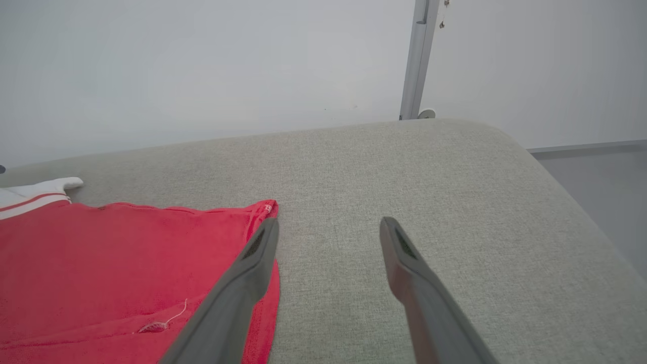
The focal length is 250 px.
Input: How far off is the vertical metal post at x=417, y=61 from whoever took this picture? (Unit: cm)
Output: Close to 57.1 centimeters.
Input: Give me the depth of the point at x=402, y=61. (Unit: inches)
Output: 20.1 inches from the camera.
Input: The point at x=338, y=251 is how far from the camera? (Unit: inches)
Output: Looks like 9.4 inches.
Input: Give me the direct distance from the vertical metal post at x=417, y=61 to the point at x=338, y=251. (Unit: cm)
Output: 51.6 centimeters
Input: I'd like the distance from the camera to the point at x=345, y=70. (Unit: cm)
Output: That's 50.9 centimeters.
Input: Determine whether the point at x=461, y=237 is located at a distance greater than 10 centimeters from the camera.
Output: Yes.
